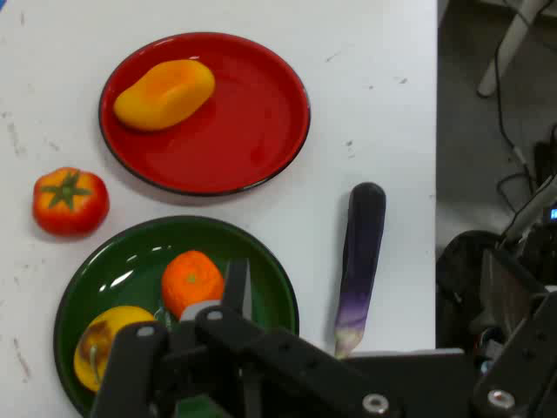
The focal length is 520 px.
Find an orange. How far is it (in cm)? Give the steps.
Pixel: (192, 280)
Endpoints: (162, 294), (217, 268)
Size in the image = sqrt((217 - 162)^2 + (294 - 268)^2) = 61 px
Physical size: about 5.6 cm
Distance = focal length * physical size / size in the image = 520 * 5.6 / 61 = 47.7 cm
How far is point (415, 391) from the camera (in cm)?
10.4
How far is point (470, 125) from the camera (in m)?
1.514
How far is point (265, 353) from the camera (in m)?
0.111
